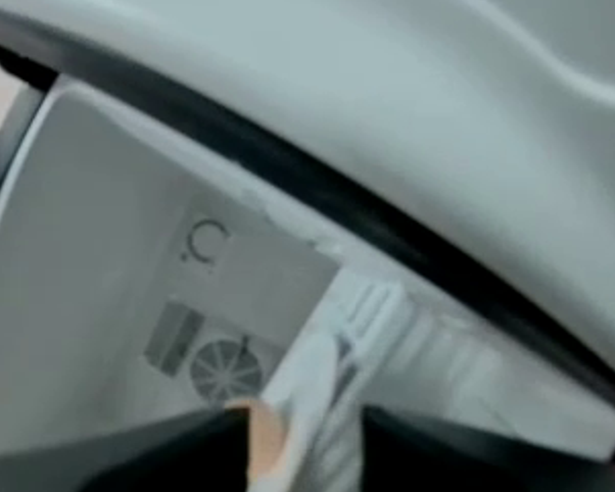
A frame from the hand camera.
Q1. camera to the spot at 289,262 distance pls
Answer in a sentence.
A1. The camera's distance to the spot at 289,262 comes out to 13.0 inches.

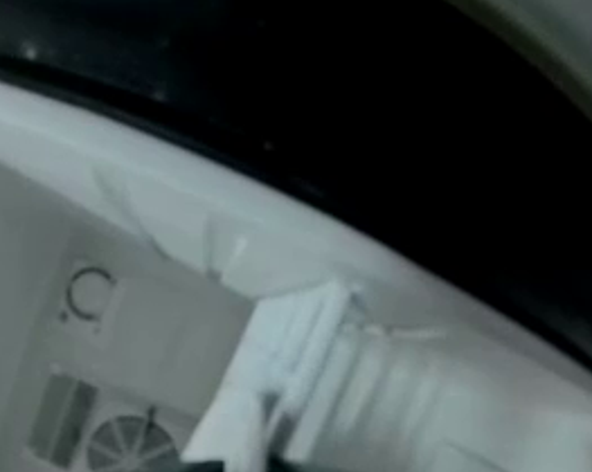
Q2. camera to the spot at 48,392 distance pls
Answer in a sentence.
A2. The camera's distance to the spot at 48,392 comes out to 8.8 inches.

